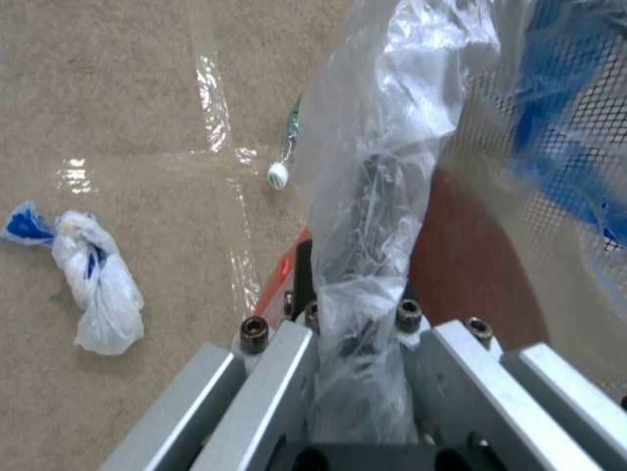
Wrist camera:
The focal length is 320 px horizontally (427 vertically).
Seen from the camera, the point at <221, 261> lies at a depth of 465 millimetres.
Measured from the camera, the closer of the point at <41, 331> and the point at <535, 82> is the point at <535, 82>.
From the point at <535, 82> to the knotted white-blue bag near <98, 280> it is 432 millimetres.
